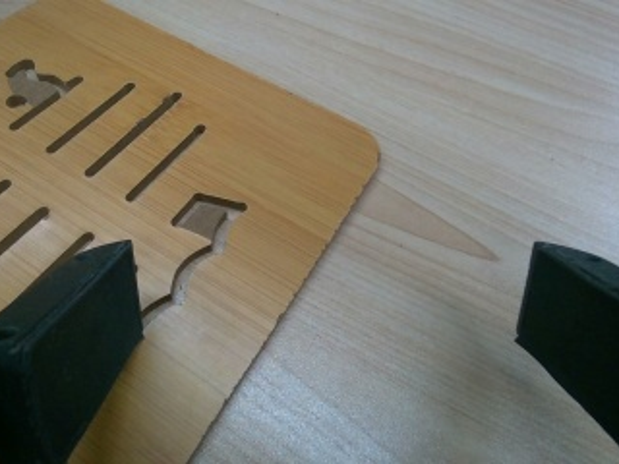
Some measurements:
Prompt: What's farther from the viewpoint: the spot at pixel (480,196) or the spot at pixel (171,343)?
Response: spot at pixel (480,196)

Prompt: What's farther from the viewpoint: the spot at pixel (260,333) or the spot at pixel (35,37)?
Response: spot at pixel (35,37)

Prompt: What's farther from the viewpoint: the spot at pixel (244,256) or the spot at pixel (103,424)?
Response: spot at pixel (244,256)

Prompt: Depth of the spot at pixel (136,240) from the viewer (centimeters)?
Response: 10.9

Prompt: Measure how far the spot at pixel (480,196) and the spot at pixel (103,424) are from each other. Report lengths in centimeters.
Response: 12.0

